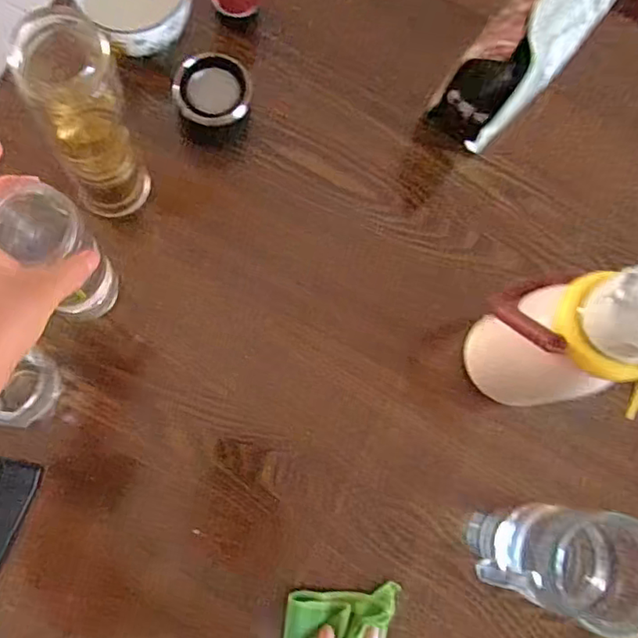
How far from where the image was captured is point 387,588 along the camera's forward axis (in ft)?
1.678

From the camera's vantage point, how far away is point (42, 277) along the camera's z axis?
343mm

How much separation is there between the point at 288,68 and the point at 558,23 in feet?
0.853

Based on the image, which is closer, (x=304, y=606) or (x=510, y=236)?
(x=304, y=606)

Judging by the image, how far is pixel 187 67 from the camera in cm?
54.6

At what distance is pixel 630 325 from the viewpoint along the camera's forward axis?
0.387 metres

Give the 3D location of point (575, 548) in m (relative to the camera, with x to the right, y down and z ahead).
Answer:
(0.226, 0.209, 0.550)

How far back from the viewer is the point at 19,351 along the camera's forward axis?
329 millimetres

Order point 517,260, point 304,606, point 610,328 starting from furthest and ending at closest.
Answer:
point 517,260 → point 304,606 → point 610,328

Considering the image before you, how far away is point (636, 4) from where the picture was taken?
740 millimetres

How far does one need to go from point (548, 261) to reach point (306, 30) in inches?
13.60

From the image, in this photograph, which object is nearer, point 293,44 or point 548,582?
point 548,582

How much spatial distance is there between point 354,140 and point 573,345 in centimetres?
34.1

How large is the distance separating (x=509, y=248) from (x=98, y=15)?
0.480 meters

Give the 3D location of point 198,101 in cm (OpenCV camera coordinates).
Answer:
(-11.9, -21.0, 55.1)

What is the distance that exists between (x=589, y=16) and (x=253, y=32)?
12.50 inches

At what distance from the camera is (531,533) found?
1.669 ft

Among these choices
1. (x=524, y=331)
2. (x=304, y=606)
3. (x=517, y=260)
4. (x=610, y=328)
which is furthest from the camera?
(x=517, y=260)

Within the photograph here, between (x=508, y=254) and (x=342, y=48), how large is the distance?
277 millimetres

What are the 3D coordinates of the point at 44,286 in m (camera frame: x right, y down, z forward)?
(-0.175, -0.021, 0.343)

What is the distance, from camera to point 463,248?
0.622m

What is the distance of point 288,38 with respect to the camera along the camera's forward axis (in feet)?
2.074
